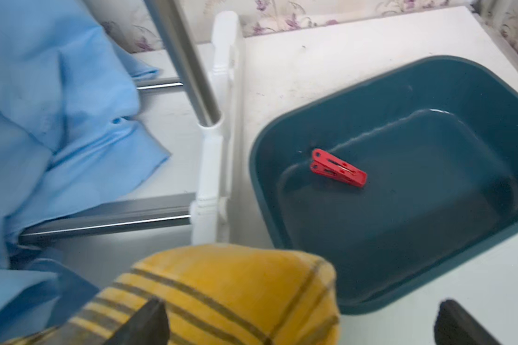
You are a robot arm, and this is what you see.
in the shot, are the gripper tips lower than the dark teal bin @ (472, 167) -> Yes.
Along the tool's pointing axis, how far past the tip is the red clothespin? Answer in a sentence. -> Projected onto the approach axis, the distance from the fingertips to the red clothespin comes to 19.7 cm.
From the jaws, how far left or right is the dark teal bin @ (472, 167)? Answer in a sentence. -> Compared with the fingertips, the dark teal bin sits off to the side by 17.4 cm right.
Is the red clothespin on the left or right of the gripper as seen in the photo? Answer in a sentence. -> In the photo, the red clothespin is found to the right of the gripper.
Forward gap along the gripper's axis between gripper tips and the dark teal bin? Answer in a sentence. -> The forward distance from the fingertips along the gripper's axis to the dark teal bin is 20.8 cm.
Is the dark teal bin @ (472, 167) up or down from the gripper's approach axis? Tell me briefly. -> It's down in the gripper's frame.
